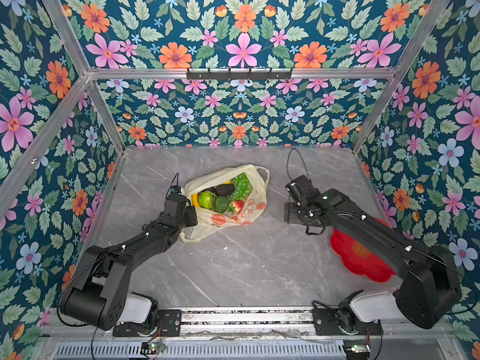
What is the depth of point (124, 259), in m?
0.46
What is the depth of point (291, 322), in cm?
76.7
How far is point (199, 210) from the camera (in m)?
0.95
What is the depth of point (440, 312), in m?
0.43
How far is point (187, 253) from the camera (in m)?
0.90
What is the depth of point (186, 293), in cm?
81.7
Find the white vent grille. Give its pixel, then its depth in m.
(66, 350), 0.715 m
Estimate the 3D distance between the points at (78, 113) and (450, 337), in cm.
143.9
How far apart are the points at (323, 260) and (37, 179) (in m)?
0.98
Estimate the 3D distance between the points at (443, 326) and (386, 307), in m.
0.41
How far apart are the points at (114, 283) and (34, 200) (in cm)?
48.8
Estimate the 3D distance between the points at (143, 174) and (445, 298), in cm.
105.9
